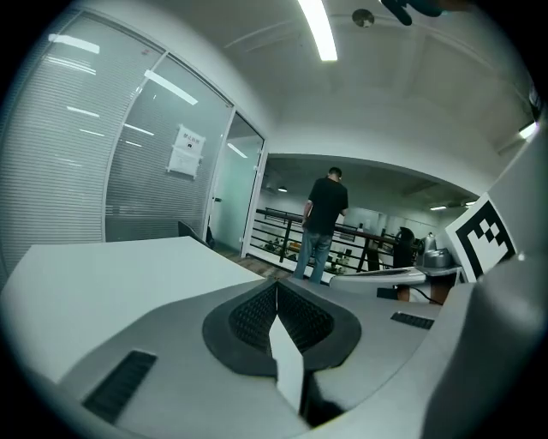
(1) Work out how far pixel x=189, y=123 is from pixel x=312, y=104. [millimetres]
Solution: 2554 mm
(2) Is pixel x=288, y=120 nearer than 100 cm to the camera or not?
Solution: no
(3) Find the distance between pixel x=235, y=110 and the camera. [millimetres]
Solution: 1548 mm
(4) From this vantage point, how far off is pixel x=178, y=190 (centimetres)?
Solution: 122.1 cm
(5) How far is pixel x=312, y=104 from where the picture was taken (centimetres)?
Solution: 225.9 cm
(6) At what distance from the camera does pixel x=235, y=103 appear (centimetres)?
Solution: 148.8 cm
